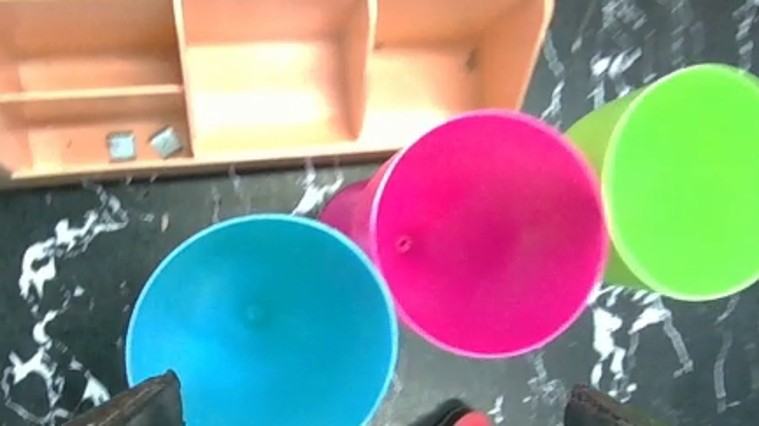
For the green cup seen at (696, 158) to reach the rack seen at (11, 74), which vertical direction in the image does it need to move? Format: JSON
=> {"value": "up"}
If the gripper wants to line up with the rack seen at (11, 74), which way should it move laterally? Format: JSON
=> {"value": "left"}
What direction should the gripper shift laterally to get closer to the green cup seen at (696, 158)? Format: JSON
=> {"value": "right"}
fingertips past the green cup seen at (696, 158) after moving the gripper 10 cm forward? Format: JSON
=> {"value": false}
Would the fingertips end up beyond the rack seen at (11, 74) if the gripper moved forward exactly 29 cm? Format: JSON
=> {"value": true}
